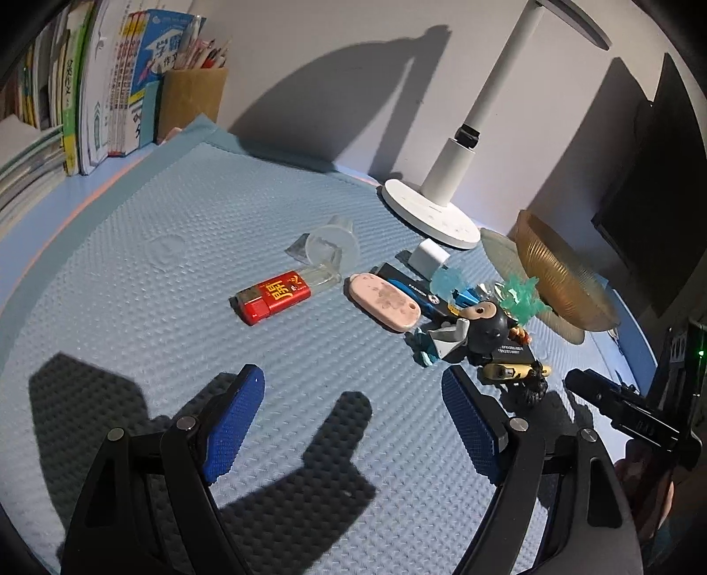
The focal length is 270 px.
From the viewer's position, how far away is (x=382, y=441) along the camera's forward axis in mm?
128

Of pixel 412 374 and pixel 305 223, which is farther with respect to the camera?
pixel 305 223

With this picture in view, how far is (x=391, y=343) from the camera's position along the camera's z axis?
17.8 cm

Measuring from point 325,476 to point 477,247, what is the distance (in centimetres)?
35.0

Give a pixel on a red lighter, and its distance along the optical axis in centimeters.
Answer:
[274,297], 15.6 centimeters

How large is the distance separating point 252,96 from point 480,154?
1.258 ft

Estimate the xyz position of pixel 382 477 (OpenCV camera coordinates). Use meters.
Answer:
(0.016, 0.091, 0.113)

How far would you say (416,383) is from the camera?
0.533 feet

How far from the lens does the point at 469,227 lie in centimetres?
35.8

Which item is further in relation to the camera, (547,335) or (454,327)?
(547,335)

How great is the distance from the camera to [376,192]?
0.346m

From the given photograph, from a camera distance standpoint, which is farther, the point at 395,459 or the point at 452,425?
the point at 452,425

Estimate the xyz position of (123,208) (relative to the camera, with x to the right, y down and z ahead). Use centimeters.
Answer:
(-19.5, -7.5, 16.4)

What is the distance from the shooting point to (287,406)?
0.124 metres

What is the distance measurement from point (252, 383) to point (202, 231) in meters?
0.140

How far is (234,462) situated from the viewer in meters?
0.095

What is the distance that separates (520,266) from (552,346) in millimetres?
169

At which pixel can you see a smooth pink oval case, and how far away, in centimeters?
[384,301], 18.7 centimeters

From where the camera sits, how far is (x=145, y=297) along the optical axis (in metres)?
0.128
